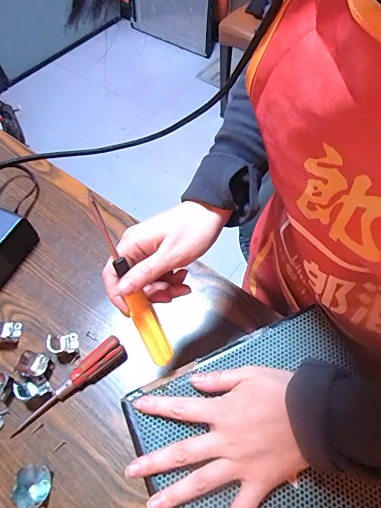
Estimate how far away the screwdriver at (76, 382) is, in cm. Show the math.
Edge pixels: (11, 435), (124, 346)
True size across the view: about 15.6 cm
Apparent size = sqrt((124 - 11)^2 + (435 - 346)^2) = 144 px
Focal length: about 370 px
Depth = focal length * true size / apparent size = 370 * 15.6 / 144 = 40.1 cm
